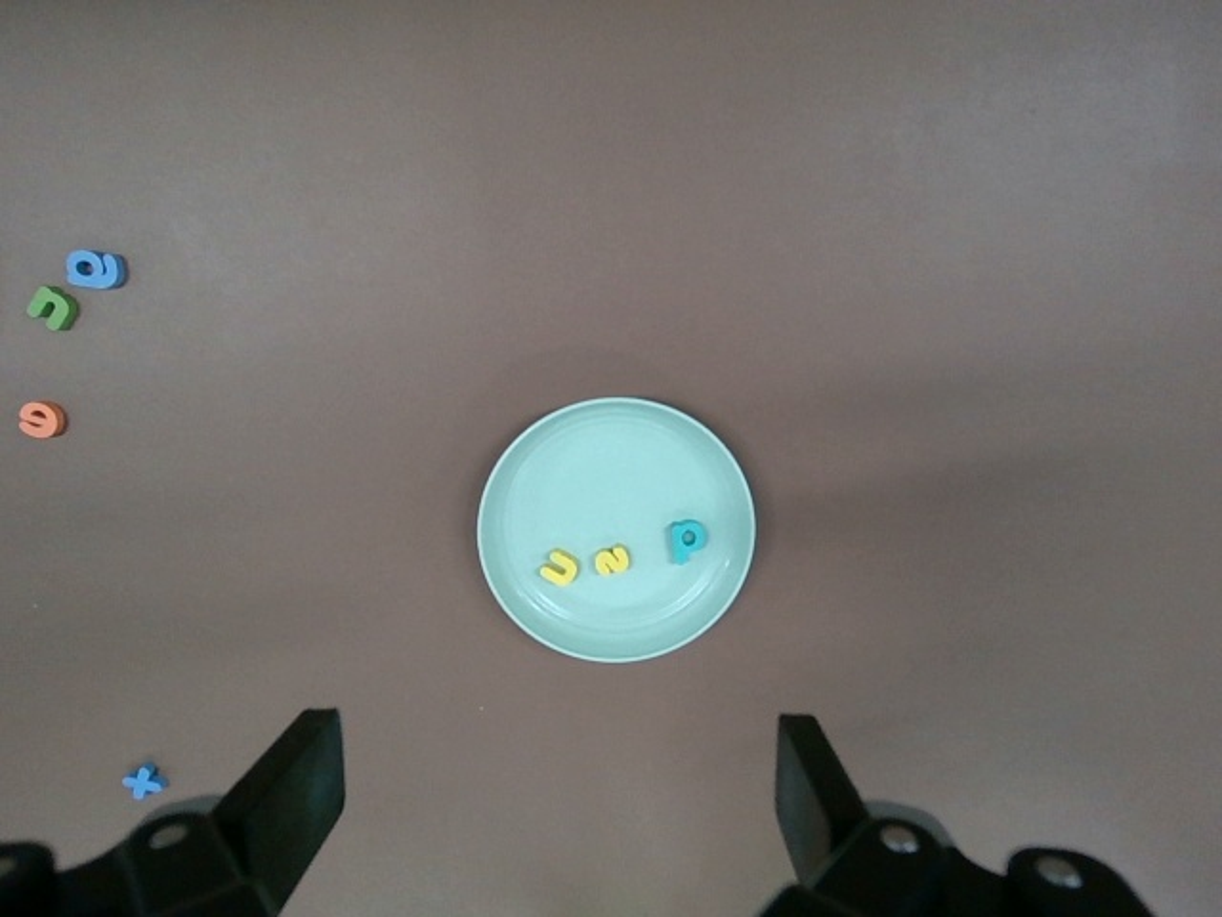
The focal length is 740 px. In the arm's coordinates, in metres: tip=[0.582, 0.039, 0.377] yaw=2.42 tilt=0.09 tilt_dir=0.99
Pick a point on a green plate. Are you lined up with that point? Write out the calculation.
Green plate: at (556, 461)
Going straight down, the gripper lands at: (588, 438)
Gap right in the image ≈ -0.024 m
Gap up in the image ≈ -0.017 m
Image right, in the arm's axes = (cos(yaw), sin(yaw)) = (cos(2.42), sin(2.42)) = (-0.751, 0.661)
Image up, in the arm's axes = (-sin(yaw), cos(yaw)) = (-0.661, -0.751)
Move = gap right * image right + gap up * image up = -0.024 * (-0.751, 0.661) + (-0.017) * (-0.661, -0.751) = (0.029, -0.003) m
New position = tip + move = (0.582, 0.039) + (0.029, -0.003) = (0.611, 0.036) m
Distance to move = sqrt(0.029^2 + (-0.003)^2) = 0.029 m
Lined up (within 0.02 m)? 0.029 >= 0.02, so no
